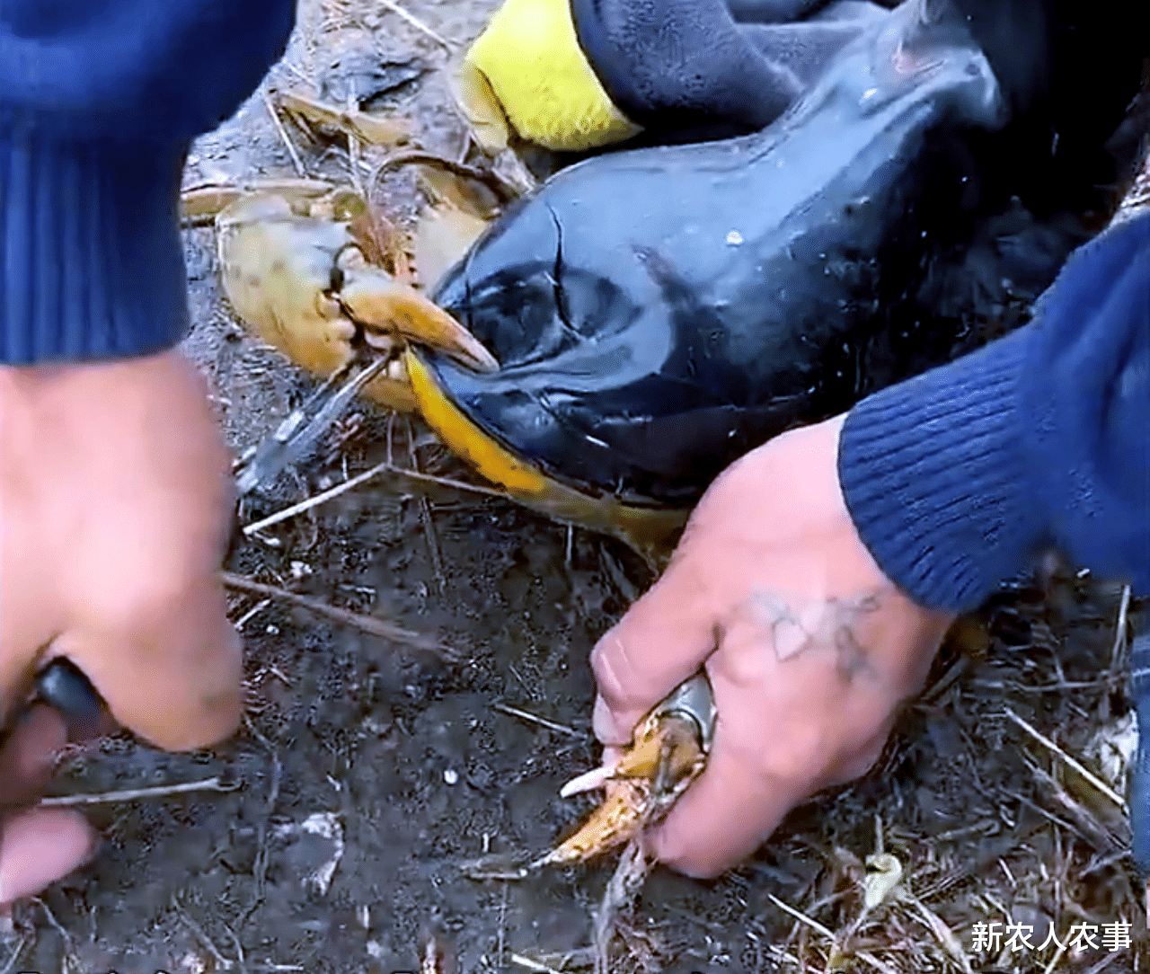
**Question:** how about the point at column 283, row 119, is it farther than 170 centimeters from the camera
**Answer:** Nope.

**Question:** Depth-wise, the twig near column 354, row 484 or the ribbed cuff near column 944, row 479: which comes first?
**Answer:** The ribbed cuff.

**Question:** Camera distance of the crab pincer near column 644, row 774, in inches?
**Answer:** About 28.8 inches.

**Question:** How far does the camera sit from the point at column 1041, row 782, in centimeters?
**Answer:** About 79.1 centimeters.

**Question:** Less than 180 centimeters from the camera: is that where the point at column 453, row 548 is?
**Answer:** Yep.

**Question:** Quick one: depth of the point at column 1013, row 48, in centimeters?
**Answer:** About 79.4 centimeters.

